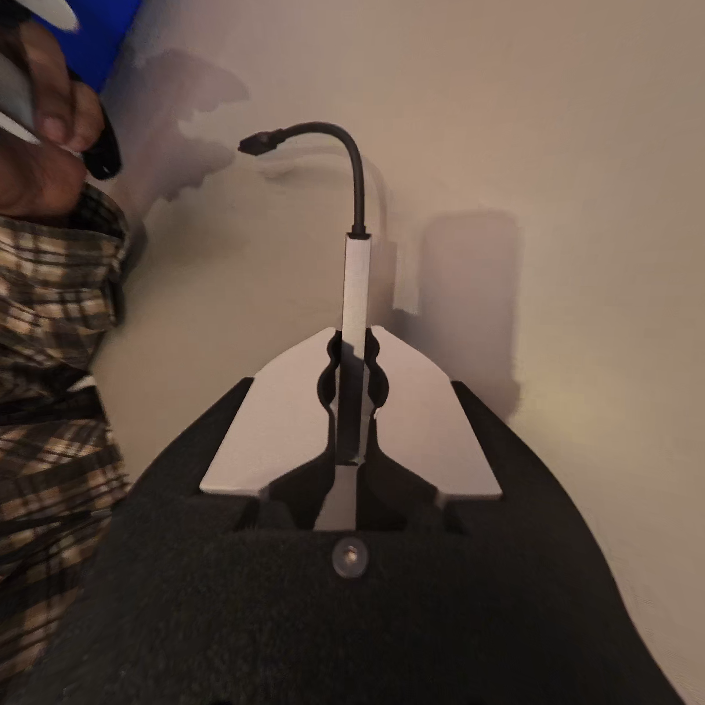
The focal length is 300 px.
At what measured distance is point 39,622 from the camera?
0.272 metres

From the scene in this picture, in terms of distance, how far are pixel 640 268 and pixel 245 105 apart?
10.37 inches

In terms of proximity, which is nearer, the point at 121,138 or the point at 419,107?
the point at 419,107

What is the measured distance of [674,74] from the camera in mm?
117

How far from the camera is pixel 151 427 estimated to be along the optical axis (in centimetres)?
29.8

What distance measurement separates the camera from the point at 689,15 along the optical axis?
114 millimetres

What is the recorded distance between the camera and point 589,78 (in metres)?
0.129

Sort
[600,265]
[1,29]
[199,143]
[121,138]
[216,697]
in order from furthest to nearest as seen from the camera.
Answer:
1. [121,138]
2. [199,143]
3. [1,29]
4. [600,265]
5. [216,697]

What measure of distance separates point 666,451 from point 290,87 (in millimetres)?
289

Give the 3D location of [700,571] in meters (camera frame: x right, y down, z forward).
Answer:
(0.143, 0.090, 0.121)

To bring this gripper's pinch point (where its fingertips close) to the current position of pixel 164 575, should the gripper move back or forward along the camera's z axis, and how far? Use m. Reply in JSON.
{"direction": "back", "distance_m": 0.097}

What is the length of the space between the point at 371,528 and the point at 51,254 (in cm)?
31.7

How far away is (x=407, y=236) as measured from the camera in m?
0.169

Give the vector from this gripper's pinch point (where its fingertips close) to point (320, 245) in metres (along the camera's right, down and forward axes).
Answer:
(-0.021, -0.062, 0.052)

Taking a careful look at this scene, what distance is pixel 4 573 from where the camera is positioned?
0.899 feet

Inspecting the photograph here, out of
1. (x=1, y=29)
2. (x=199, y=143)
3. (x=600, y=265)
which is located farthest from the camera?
(x=199, y=143)

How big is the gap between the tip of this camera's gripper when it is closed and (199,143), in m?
0.226

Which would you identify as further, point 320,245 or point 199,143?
point 199,143

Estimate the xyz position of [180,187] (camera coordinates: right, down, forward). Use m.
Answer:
(-0.148, -0.142, 0.255)

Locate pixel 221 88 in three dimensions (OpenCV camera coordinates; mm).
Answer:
(-100, -201, 226)

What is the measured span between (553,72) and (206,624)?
0.722 ft

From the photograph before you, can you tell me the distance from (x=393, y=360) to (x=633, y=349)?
0.109 meters

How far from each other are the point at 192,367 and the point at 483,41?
0.952ft

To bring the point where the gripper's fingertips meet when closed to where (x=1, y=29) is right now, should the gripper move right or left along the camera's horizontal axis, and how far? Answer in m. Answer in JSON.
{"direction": "left", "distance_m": 0.188}

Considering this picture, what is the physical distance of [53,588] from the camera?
28.5cm

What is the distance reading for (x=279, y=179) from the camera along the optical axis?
0.681 ft

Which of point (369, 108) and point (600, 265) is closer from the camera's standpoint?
point (600, 265)
